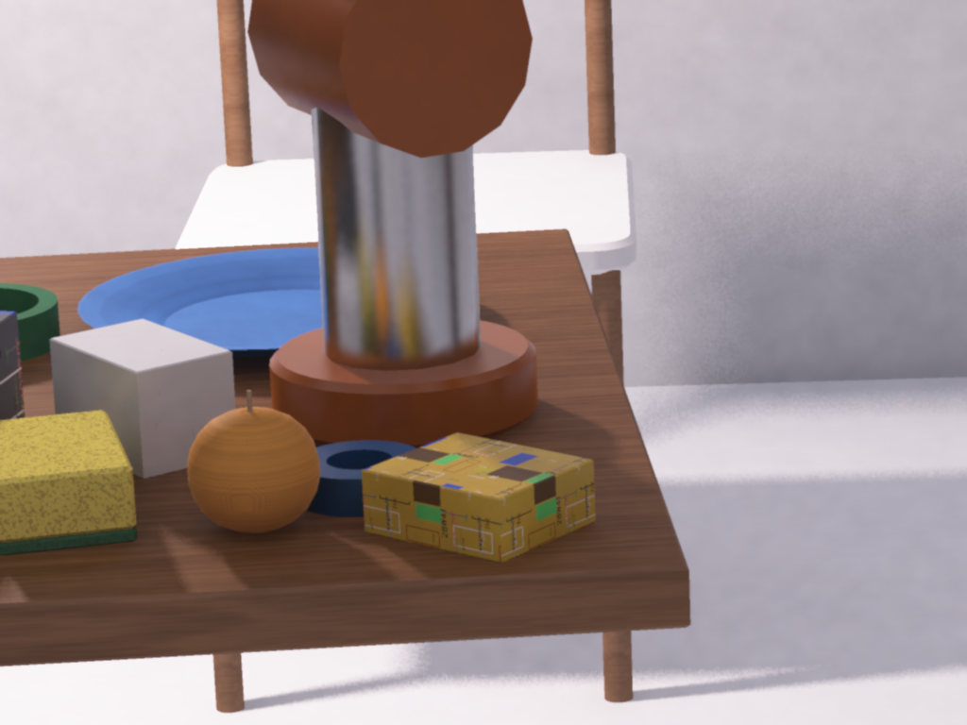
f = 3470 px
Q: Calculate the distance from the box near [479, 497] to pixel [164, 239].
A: Approximately 2.9 meters
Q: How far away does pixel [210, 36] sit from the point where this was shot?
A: Approximately 4.3 meters
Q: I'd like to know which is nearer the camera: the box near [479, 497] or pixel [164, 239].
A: The box near [479, 497]
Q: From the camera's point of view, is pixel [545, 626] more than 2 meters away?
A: No
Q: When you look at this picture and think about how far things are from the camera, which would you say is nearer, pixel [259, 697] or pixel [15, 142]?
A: Pixel [259, 697]
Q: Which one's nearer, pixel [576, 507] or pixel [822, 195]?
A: Pixel [576, 507]
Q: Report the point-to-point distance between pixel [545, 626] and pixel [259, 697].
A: Approximately 1.9 meters
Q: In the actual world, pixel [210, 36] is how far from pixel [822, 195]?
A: Approximately 0.8 meters
